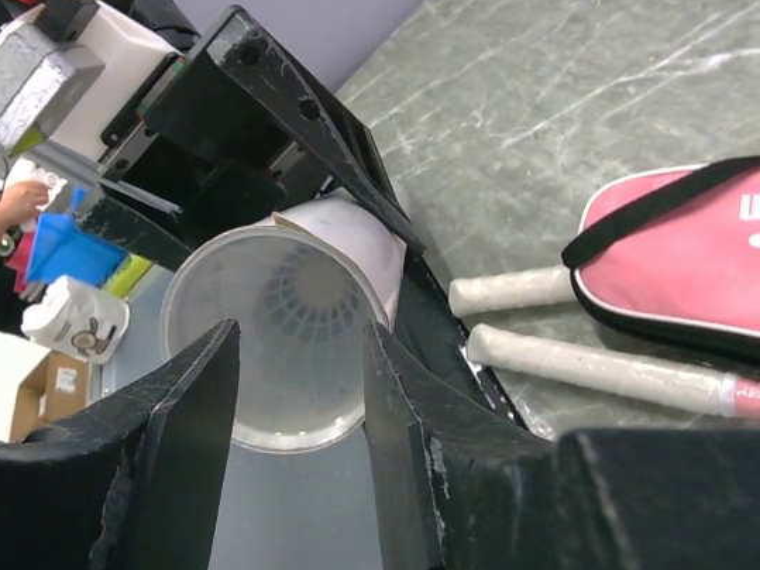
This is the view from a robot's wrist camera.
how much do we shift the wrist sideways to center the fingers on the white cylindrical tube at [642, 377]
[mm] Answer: right 193 millimeters
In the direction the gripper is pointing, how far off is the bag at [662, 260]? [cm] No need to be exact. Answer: 13 centimeters
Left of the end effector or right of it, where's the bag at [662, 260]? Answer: right
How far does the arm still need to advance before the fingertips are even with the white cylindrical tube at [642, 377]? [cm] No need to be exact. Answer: 8 centimeters
